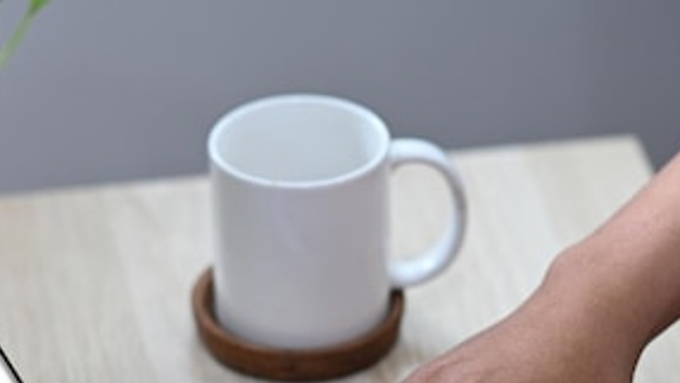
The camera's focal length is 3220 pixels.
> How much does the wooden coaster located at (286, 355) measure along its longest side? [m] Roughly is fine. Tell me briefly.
Maybe 0.1 m.
